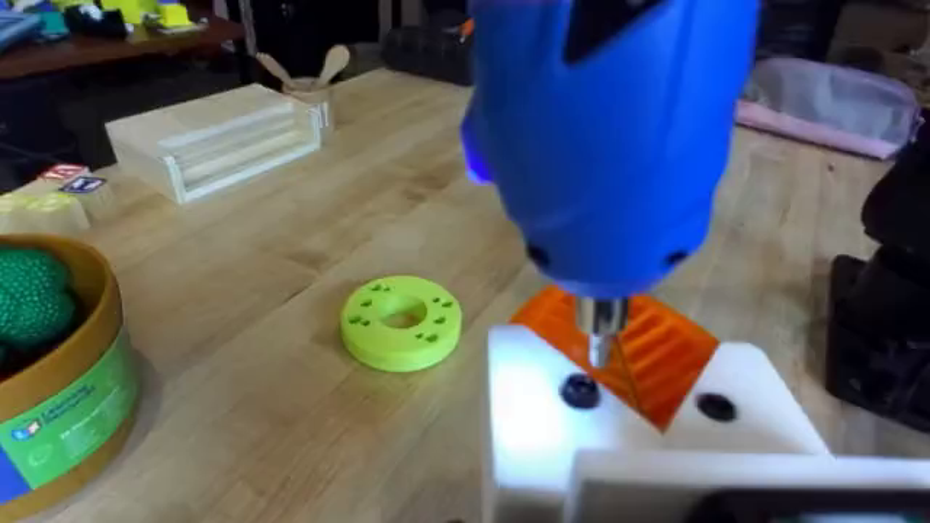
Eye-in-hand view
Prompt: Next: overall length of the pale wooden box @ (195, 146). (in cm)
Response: 22.2 cm, roughly.

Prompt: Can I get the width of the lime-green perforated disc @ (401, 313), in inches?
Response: About 3.5 in across.

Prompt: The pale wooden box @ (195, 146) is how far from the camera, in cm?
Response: Close to 55.3 cm.

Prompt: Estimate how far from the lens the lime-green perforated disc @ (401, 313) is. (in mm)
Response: Somewhere near 414 mm.

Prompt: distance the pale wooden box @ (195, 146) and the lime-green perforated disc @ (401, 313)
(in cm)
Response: My estimate is 31.5 cm.

